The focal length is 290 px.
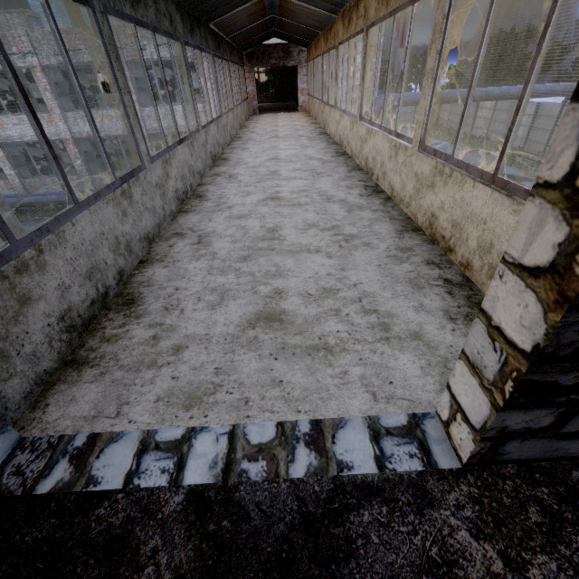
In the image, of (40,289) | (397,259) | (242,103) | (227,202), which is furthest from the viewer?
(242,103)

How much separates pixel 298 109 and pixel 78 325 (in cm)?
1858

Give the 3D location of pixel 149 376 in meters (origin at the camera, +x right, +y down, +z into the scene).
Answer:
(-0.97, 0.60, 2.00)

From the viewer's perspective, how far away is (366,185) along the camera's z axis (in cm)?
519

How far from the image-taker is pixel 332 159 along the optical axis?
6.96 meters

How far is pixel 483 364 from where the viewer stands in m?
1.22

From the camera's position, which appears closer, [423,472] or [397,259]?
[423,472]

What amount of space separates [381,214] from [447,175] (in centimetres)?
114

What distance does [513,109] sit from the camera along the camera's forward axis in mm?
26656

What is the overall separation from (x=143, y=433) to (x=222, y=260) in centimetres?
199

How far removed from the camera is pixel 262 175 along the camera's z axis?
20.0ft

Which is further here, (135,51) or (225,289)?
(135,51)

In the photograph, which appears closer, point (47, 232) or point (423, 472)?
point (423, 472)

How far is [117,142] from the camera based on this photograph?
39.9m

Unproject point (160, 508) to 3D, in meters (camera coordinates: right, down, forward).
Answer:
(-0.61, 1.03, 1.36)

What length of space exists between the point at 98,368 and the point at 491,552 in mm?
2435

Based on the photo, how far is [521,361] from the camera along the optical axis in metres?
1.02

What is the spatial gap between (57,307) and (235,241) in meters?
1.98

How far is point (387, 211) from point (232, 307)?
2.82 metres

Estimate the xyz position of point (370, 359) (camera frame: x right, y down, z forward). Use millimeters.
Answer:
(567, 491, 2027)

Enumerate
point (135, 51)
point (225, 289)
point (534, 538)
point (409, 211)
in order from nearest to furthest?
point (534, 538), point (225, 289), point (409, 211), point (135, 51)

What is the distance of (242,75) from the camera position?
15.3m

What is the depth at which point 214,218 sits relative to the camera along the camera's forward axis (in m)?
4.30
